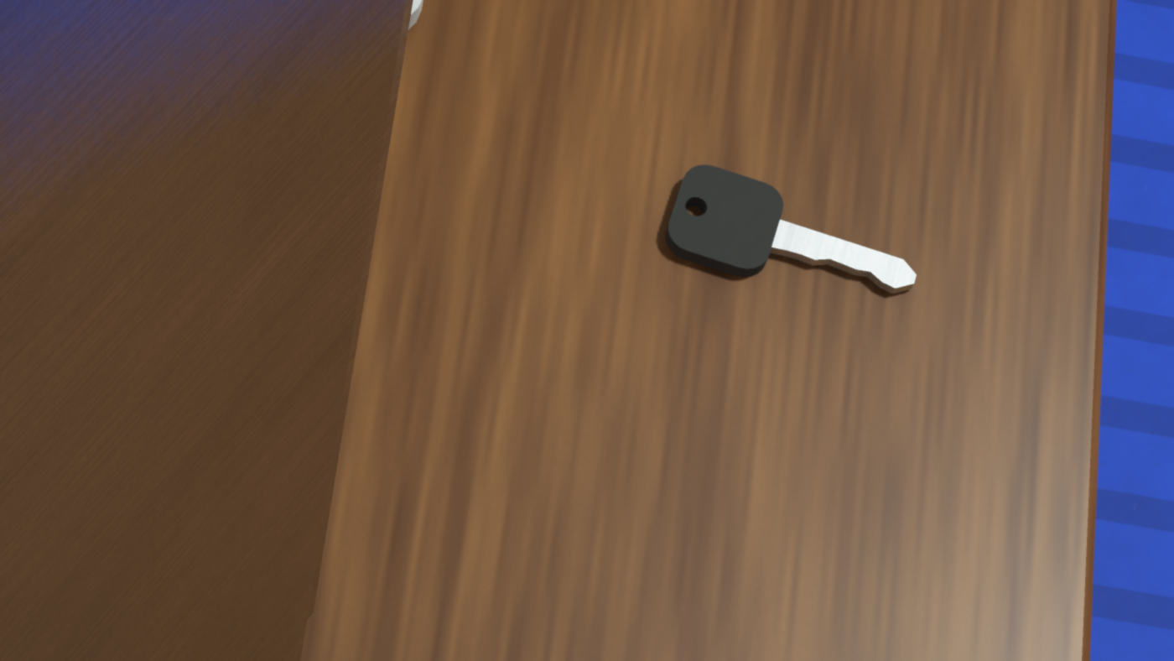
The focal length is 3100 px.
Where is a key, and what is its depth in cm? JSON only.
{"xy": [760, 232], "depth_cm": 56.0}
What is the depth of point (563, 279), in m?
0.553
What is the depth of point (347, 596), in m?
0.518
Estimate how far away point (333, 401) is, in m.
0.425
